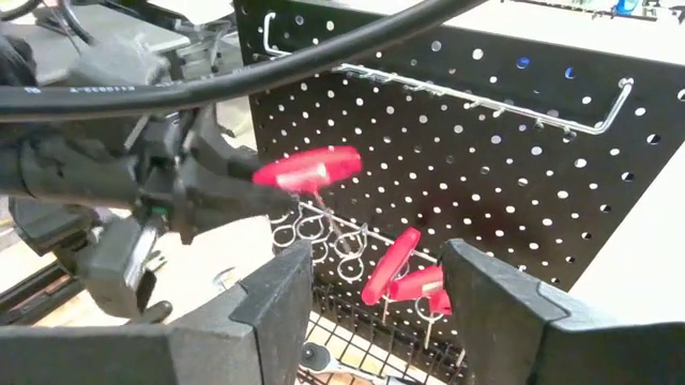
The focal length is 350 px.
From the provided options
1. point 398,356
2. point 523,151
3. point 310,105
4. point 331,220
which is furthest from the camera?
point 398,356

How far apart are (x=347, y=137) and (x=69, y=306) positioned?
21.02 inches

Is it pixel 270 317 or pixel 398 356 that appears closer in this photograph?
pixel 270 317

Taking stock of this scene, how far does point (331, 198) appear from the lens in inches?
13.64

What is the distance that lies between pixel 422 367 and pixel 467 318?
409 millimetres

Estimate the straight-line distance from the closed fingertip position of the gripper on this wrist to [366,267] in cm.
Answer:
27.9

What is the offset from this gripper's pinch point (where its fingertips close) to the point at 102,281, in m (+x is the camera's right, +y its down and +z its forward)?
(-0.123, 0.022, 0.046)

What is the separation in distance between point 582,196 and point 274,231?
1.030 ft

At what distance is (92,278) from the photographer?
15.4 cm

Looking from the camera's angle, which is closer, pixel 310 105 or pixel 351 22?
pixel 351 22

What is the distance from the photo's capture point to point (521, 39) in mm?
190

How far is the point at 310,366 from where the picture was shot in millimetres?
429

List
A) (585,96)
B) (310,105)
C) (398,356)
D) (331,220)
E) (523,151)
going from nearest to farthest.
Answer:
(585,96)
(523,151)
(310,105)
(331,220)
(398,356)

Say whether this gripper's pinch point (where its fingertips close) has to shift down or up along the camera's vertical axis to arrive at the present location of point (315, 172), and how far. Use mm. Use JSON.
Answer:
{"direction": "up", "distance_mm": 31}

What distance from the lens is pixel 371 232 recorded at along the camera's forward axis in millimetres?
341

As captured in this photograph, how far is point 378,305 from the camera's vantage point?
41.3 centimetres

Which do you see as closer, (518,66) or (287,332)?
(287,332)

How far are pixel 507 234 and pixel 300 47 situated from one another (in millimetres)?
214

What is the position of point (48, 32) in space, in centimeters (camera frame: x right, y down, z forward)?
(-76.0, -40.4, 86.5)

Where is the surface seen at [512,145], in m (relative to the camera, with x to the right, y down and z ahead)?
(0.107, -0.030, 0.225)

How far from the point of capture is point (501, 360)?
7.2 cm

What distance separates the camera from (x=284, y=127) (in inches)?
12.75

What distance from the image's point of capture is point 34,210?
455mm

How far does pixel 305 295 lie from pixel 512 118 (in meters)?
0.184

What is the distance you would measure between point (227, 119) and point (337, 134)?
232.9cm

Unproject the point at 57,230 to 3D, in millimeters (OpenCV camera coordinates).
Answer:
(-399, 52, 467)

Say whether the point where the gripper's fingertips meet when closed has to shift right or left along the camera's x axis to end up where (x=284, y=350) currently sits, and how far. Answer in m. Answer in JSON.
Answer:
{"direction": "left", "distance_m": 0.024}
